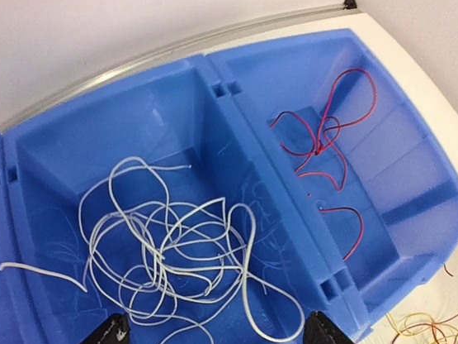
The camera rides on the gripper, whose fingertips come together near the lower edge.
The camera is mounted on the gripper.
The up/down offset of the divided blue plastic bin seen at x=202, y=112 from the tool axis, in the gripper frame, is 2.0 inches up.
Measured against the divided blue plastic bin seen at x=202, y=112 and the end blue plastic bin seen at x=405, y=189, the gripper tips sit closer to the divided blue plastic bin.
